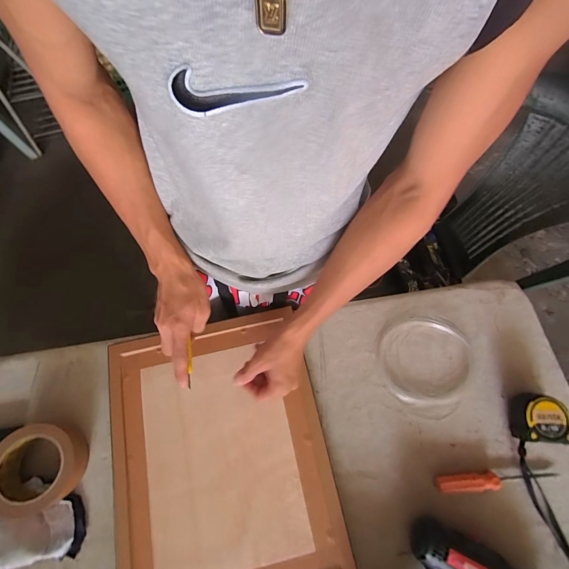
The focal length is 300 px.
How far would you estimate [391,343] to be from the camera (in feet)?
1.698

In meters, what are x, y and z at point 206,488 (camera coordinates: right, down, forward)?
(-0.114, 0.293, 0.437)

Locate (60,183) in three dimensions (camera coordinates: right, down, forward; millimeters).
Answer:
(-1368, -613, 1799)

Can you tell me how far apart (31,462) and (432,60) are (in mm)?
667

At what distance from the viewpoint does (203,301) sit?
40.6cm

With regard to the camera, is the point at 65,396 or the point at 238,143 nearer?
the point at 238,143

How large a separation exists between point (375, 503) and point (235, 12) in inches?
21.81

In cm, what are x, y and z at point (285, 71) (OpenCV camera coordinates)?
(0.0, -11.8, 16.5)

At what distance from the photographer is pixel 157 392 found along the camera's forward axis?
0.473 metres

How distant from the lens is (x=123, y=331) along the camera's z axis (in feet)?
5.745

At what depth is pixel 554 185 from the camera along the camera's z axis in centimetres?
67.1

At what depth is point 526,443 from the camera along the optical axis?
17.83 inches

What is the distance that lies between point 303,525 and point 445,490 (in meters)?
0.203

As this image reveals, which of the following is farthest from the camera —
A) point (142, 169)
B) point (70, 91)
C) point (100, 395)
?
point (100, 395)

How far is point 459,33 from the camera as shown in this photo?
149 mm

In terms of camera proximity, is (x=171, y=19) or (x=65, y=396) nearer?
(x=171, y=19)

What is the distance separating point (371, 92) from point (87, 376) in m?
0.559

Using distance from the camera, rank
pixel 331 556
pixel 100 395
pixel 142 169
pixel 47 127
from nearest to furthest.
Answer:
pixel 142 169 → pixel 331 556 → pixel 100 395 → pixel 47 127

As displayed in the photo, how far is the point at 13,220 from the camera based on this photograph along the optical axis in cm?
163.9

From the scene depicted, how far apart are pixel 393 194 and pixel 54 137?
7.369 feet

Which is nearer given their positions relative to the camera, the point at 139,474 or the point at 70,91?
the point at 70,91

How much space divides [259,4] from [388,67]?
72mm

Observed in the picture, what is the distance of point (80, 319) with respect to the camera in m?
1.683
